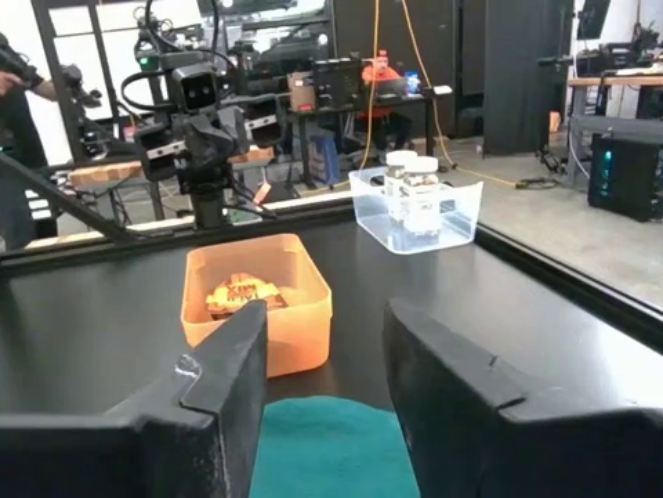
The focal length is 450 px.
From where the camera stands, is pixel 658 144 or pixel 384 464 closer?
pixel 384 464

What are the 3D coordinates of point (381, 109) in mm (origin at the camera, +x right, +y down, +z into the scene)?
(472, -1324, 4330)

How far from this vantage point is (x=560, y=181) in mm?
4054

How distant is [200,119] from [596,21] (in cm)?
435.9

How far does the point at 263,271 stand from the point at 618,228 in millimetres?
3060

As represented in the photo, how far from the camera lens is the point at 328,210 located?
2.636 ft

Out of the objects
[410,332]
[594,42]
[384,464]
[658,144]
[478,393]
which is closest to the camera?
[478,393]

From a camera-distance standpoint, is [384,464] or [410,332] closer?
[410,332]

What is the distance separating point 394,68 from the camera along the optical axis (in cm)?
461.4

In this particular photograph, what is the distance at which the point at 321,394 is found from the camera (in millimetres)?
361

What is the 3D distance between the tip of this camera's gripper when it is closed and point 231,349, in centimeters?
3.8

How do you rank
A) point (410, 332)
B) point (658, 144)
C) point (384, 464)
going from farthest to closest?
point (658, 144) → point (384, 464) → point (410, 332)

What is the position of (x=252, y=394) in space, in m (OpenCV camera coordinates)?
(-0.014, 0.026, 0.078)

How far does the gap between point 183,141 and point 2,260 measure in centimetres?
41.6

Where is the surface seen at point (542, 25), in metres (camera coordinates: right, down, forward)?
(2.036, -2.167, 4.507)

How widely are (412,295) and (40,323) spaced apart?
439 millimetres

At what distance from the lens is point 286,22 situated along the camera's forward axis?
4.269m

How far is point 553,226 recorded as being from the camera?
3.073m

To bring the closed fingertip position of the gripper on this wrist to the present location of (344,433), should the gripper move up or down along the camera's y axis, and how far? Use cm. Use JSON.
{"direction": "down", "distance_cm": 10.9}

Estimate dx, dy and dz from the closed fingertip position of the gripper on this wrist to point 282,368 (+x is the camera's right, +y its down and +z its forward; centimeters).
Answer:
(-4.3, 8.4, 27.2)

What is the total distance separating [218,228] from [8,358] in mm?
373

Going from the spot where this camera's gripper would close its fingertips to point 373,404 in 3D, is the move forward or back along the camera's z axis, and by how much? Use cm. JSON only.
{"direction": "forward", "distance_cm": 23.8}

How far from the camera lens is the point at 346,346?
0.422 m

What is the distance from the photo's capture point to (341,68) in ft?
12.960

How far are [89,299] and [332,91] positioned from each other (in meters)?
3.765

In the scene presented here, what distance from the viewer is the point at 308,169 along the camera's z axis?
4489 mm

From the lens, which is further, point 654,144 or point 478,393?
point 654,144
